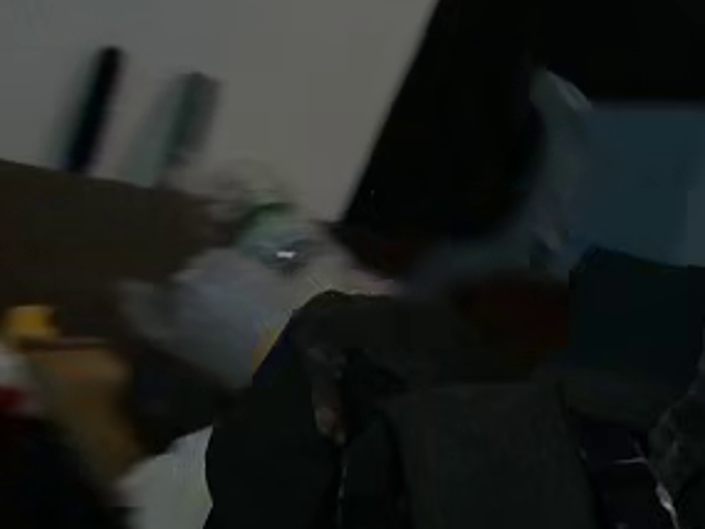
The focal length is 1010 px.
- Between the surface at 446,334 and the surface at 495,391, which is nearer the lens?
- The surface at 495,391
- What is the Euclidean distance between the surface at 446,334 and the surface at 570,525? In mm, please. Roughly is fine.
- Approximately 52 mm
- Estimate depth: the surface at 340,478. In mm, please. Roughly is fine.
- Approximately 93 mm
- From where the camera stands, is the surface at 58,127 or the surface at 305,359 closer?
- The surface at 305,359
- Work out how far the surface at 562,475 is from the camera's viewpoint. In mm, please. Roughly is fine.
- Approximately 87 mm
